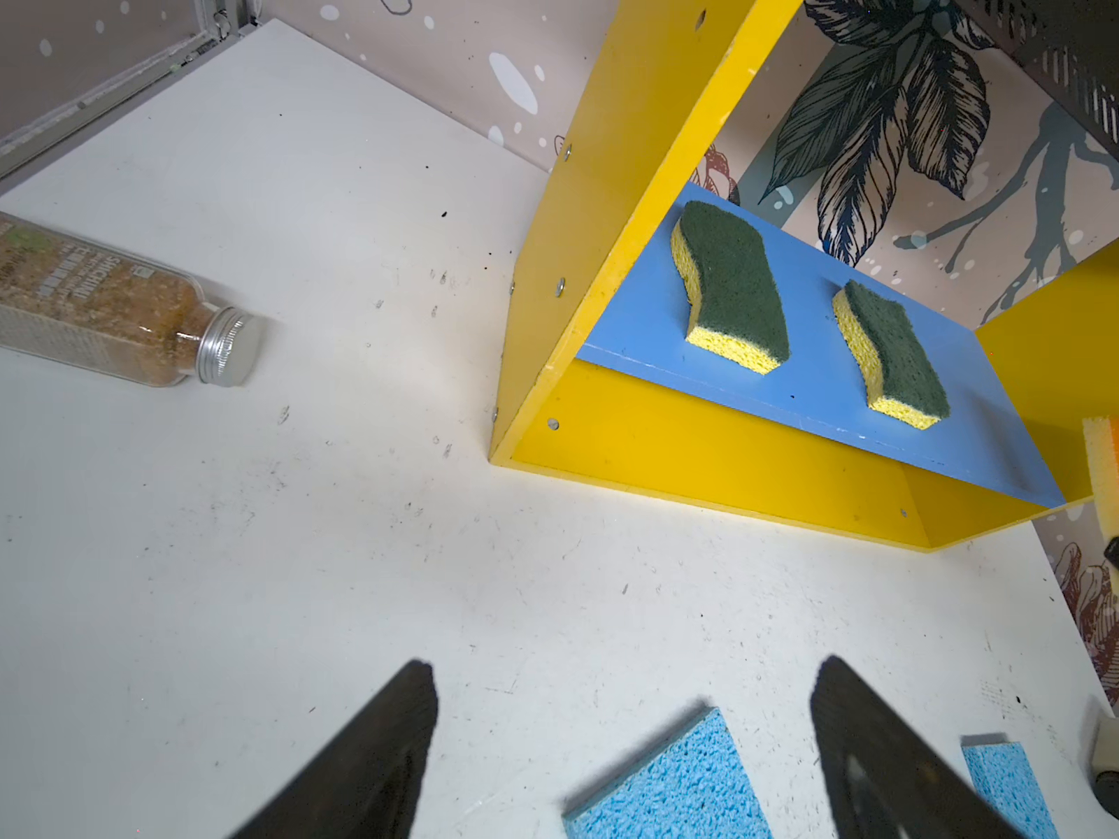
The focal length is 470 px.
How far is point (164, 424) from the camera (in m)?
0.264
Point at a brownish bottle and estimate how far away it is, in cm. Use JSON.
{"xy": [91, 298], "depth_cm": 23.2}
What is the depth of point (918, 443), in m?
0.362
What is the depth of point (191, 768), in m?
0.209
